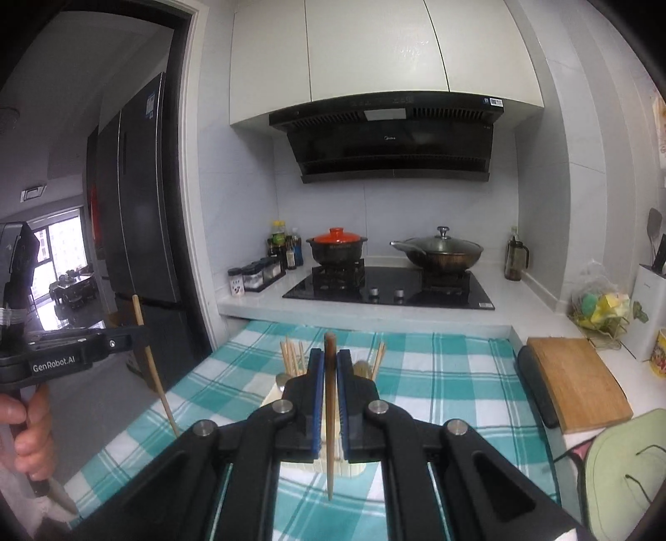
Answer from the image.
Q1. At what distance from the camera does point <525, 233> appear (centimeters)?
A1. 88.0 cm

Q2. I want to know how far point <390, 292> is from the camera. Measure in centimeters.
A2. 90.6 cm

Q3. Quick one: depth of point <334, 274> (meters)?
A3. 1.021 m

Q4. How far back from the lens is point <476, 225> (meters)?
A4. 1.050 m

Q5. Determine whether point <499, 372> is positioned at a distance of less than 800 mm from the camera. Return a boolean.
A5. True

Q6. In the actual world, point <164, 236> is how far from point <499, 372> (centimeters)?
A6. 120.2 cm

